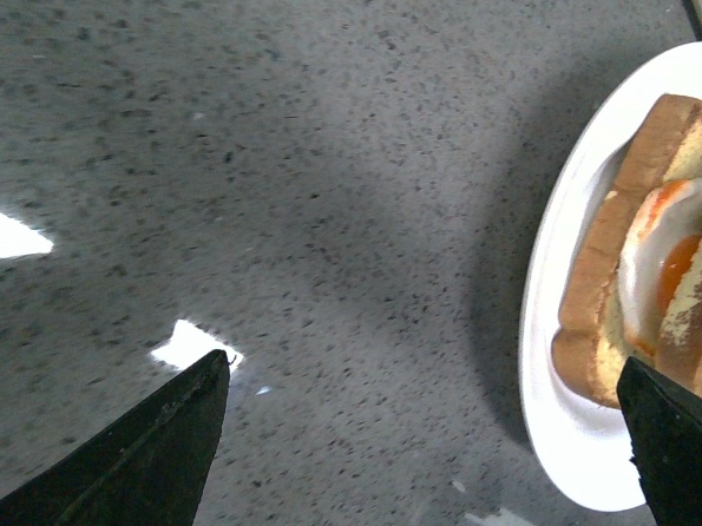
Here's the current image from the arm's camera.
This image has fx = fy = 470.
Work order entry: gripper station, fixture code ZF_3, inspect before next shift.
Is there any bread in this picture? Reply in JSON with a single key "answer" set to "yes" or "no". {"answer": "yes"}
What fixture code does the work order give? The work order gives the fixture code ZF_3.
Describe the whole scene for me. A white dish holding a sandwich of browned bread with an egg-like filling sits at the right side of a speckled grey surface. Two dark gripper fingers reach in from the bottom corners, and bright reflections shine on the surface at the left.
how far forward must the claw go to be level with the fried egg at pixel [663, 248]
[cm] 9.9
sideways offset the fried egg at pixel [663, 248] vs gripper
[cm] right by 11.0
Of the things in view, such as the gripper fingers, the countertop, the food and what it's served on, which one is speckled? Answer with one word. Countertop
